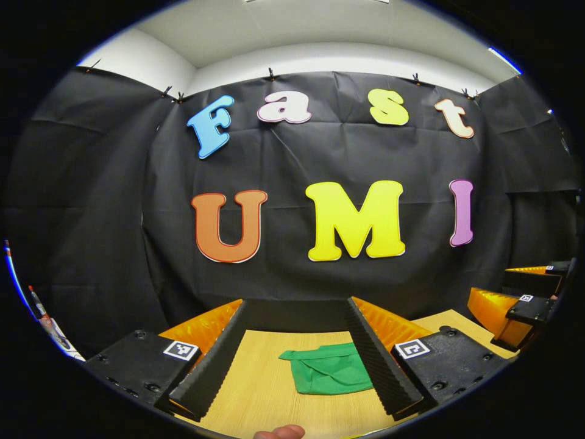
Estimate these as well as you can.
How much distance separates the camera from the point at [259, 246]?
approximately 659 mm
Find the green shirt and give the pixel. It may not be in the frame, in which case answer none.
[328, 369]
Find a black cloth wall and give the pixel. It may not be in the frame, in which case answer none.
[336, 158]
